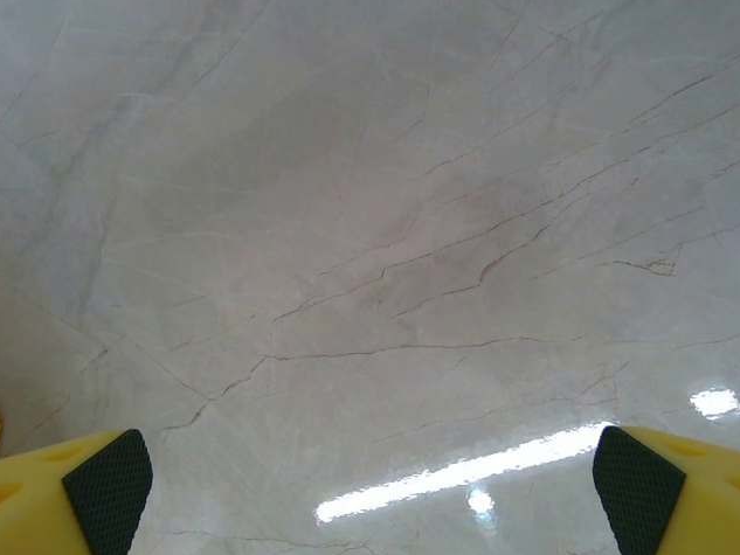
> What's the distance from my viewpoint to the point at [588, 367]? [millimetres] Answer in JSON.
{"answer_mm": 154}
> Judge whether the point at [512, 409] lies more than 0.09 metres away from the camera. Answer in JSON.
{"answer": true}
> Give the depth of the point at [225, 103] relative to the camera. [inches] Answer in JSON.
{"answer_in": 7.0}
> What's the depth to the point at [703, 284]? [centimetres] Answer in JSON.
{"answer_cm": 14.1}
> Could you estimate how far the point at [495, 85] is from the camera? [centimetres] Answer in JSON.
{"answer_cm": 15.0}
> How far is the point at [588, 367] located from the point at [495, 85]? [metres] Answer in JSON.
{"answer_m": 0.098}
